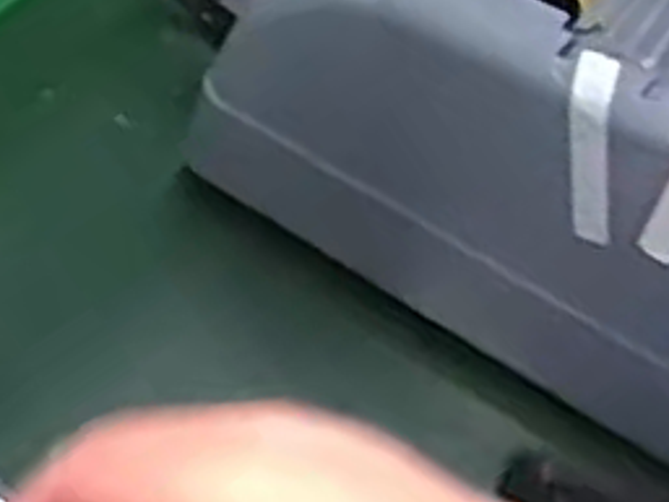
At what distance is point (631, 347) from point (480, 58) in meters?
0.10

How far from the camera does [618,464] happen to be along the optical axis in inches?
18.50

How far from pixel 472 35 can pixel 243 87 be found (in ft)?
0.30

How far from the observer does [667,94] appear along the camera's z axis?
381 millimetres

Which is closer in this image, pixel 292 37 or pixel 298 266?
pixel 292 37

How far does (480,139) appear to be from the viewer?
41.3 cm

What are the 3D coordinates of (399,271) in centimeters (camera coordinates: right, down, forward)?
(2.1, 0.7, 47.3)

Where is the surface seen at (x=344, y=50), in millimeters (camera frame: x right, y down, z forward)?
(3, -58, 421)

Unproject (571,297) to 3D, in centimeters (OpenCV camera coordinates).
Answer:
(6.9, 1.4, 43.1)

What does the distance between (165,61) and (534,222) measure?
0.18 m

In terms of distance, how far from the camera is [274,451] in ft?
1.02

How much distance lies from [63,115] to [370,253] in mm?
131

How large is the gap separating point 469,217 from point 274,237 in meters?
0.08

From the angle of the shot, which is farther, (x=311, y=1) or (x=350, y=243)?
(x=350, y=243)

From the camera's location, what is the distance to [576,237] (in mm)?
415

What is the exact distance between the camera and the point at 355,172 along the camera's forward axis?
1.484 feet

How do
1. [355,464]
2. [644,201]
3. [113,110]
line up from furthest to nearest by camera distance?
[113,110] → [644,201] → [355,464]

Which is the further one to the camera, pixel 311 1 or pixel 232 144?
pixel 232 144

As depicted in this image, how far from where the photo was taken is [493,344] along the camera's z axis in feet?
1.54

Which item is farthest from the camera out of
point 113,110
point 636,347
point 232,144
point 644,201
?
point 113,110

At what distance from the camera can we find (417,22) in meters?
0.40

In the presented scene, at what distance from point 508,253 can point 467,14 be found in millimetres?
78

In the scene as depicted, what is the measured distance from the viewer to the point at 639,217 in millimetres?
396
